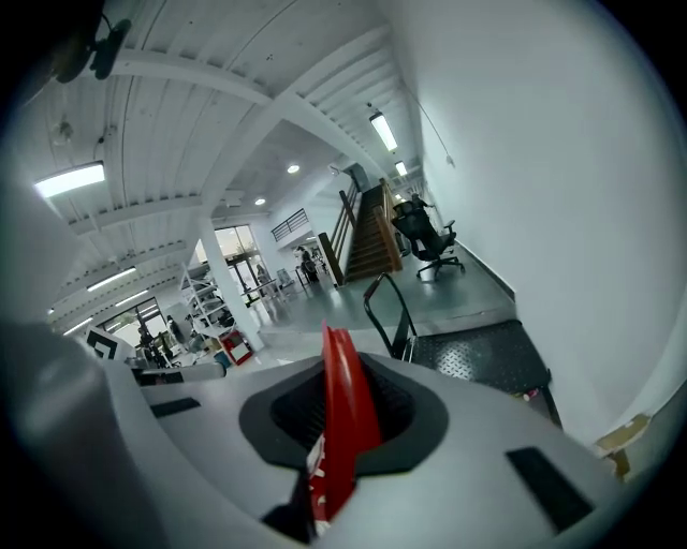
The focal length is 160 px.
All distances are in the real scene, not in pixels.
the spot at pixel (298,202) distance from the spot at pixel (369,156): 6.13 meters.
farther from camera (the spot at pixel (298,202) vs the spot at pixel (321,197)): The spot at pixel (298,202).
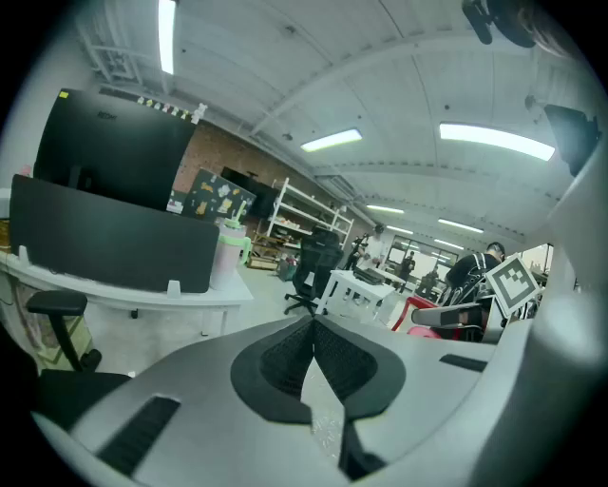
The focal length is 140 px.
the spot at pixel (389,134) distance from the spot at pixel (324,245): 1.98 meters.
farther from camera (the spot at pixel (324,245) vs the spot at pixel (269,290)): The spot at pixel (269,290).
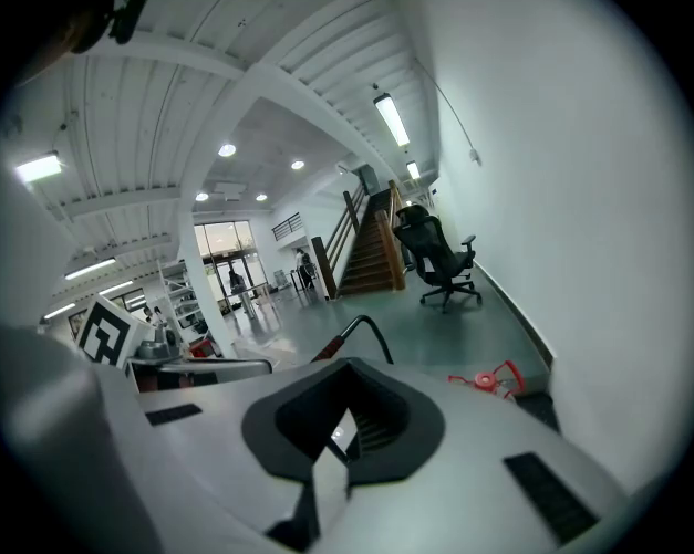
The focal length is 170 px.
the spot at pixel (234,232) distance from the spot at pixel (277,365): 8.34 meters.
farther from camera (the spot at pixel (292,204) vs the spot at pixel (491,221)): The spot at pixel (292,204).
